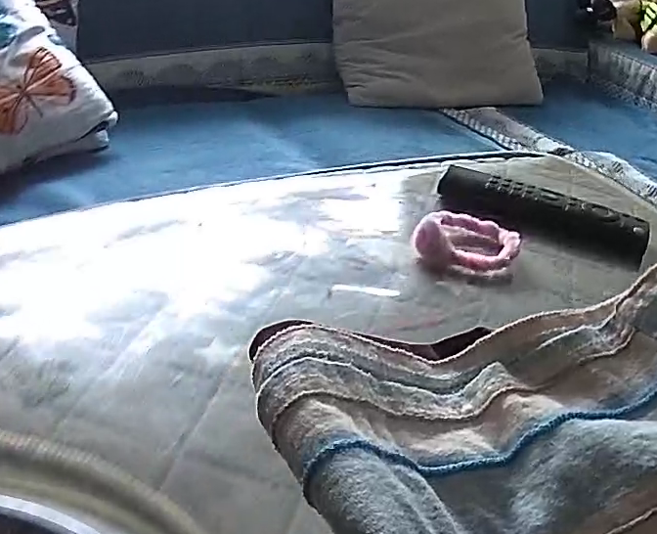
Operator: What's the z-distance of the striped blue-and-beige towel near (592,480) from the camera, in inches? No need to be exact.
Robot: 7 inches.
Operator: Find the distance between the blue bench sofa near (240,128) and the camera. (in inches) No need to be exact.
Robot: 64 inches.
Operator: Answer this for the image: pixel (78,525) closer to the camera than pixel (38,135)? (Y/N)
Robot: Y.
Operator: What's the z-distance of pixel (208,199) from the camera, in inches? No need to be exact.
Robot: 20 inches.
Operator: Camera distance of pixel (591,258), in inches? No need to be exact.
Robot: 19 inches.
